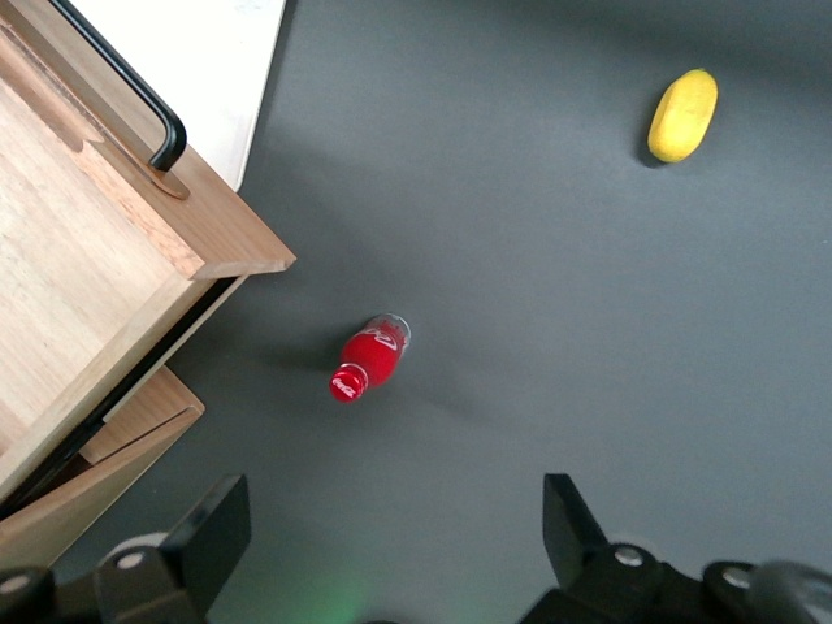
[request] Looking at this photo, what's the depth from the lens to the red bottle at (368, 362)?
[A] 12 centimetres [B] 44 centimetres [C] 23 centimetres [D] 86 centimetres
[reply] [B]
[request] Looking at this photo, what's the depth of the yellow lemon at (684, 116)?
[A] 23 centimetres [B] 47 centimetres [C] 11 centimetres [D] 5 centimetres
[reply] [B]
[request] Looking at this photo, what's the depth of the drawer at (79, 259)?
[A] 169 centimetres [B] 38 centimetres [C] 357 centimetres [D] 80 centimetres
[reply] [B]
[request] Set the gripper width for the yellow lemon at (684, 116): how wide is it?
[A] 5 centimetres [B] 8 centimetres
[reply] [A]
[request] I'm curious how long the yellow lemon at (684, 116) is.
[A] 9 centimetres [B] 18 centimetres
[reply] [A]
